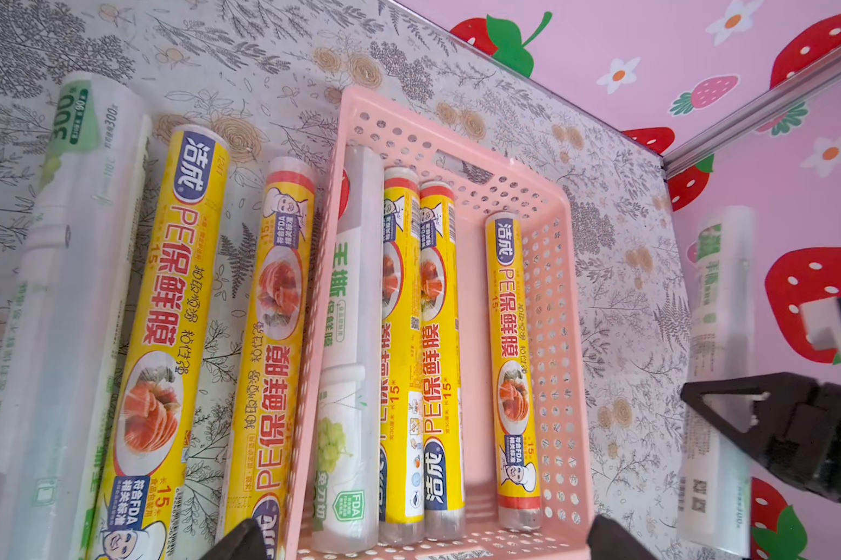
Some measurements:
Euclidean distance, fingertips → the basket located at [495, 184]? No need to be exact.
Roughly 346 mm.
